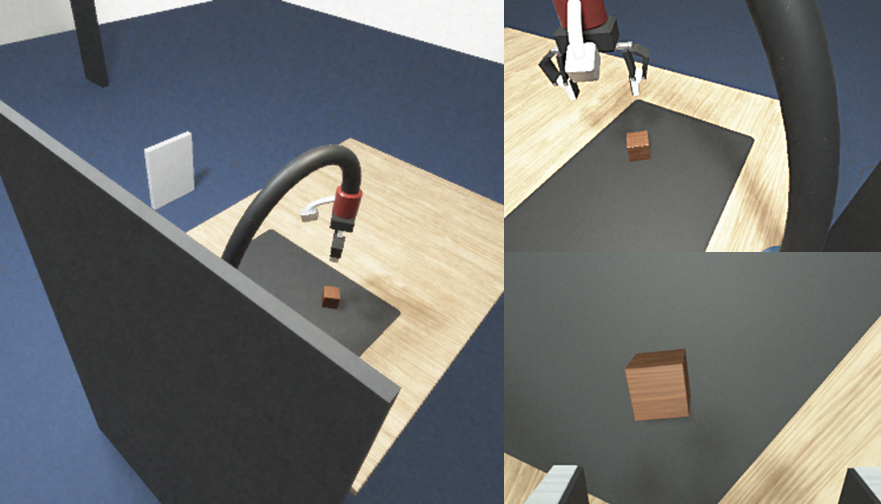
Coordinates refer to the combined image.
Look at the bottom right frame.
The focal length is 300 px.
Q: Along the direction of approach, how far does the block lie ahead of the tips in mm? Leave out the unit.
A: 120
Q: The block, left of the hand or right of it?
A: left
